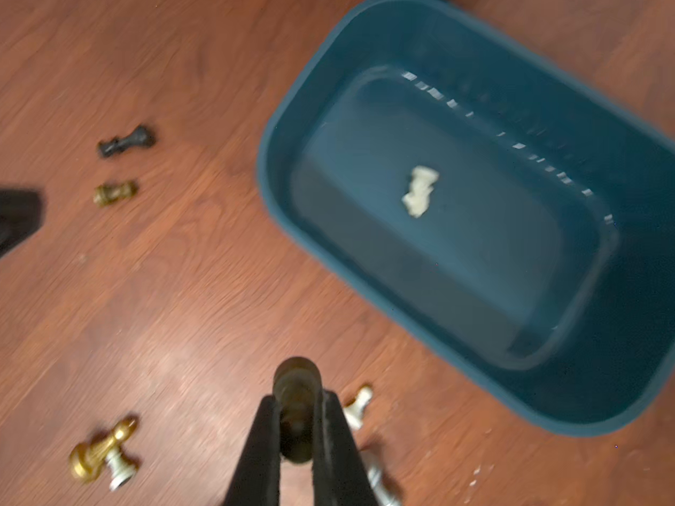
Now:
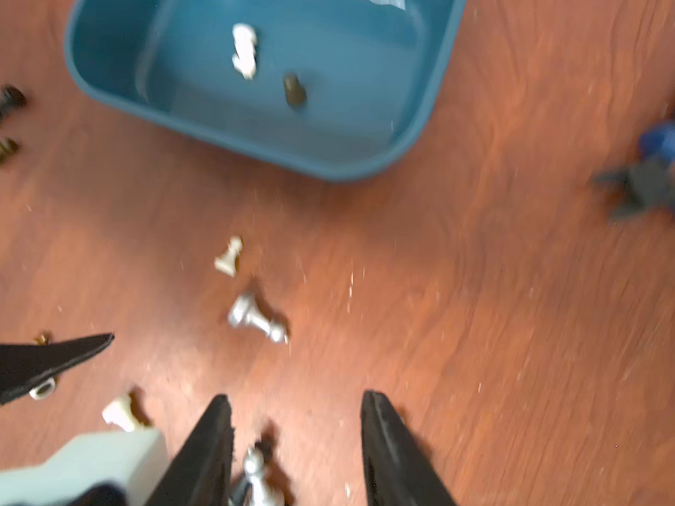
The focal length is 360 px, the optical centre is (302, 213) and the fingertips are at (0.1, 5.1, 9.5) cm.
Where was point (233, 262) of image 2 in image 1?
[360, 414]
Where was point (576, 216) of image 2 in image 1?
out of view
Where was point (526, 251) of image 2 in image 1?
[658, 503]
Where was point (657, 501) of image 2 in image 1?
out of view
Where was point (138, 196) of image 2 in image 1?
[264, 299]
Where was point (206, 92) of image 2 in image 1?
[360, 207]
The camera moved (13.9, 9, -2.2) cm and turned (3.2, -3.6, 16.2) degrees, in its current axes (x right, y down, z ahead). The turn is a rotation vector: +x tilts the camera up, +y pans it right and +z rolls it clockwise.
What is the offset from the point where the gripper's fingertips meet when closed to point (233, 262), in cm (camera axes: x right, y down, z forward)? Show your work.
In image 1: (360, 414)
Lens distortion: small
With the camera's turn undone = (360, 414) rotated by (-3.2, 3.6, -16.2) degrees = (445, 416)
Shift in x = 445 − 233 = 212 px
Pixels from centre = 445 − 302 = 143 px
Depth = (focal length × move right − pixels from centre × move ahead) ÷ shift = (360 × 13.9 − 143 × (-2.2)) ÷ 212 = (5004 − (-314.6)) ÷ 212 = 5318.6 ÷ 212 = 25.1 cm
Right of the camera ≈ -4.8 cm
Down from the camera ≈ 3.2 cm
From the fingertips = (right, down, depth) − fingertips = (-4.8, 3.2, 25.1) − (0.1, 5.1, 9.5) = (-4.9, -1.9, 15.6) cm
If I closed now, would that point be between the fingertips? no
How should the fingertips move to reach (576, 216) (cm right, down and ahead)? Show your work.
In image 1: out of view, so can't triangulate
Depth ≈ 22.4 cm
Right of the camera = (x − centre x) × depth ÷ focal length = (576 − 302) × 22.4 ÷ 360 = 17.0 cm
Down from the camera = (y − centre y) × depth ÷ focal length = (216 − 213) × 22.4 ÷ 360 = 0.2 cm
From the fingertips = (right, down, depth) − fingertips = (17.0, 0.2, 22.4) − (0.1, 5.1, 9.5) = (16.9, -4.9, 12.9) cm
If I closed now, would that point be between the fingertips? no
